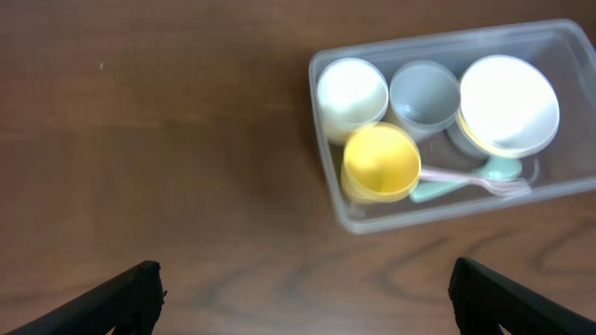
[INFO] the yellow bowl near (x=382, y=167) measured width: 8 cm.
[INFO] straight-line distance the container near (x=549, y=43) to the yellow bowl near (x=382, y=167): 25 cm.
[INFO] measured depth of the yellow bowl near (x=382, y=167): 33 cm.
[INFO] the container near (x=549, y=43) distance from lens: 35 cm.
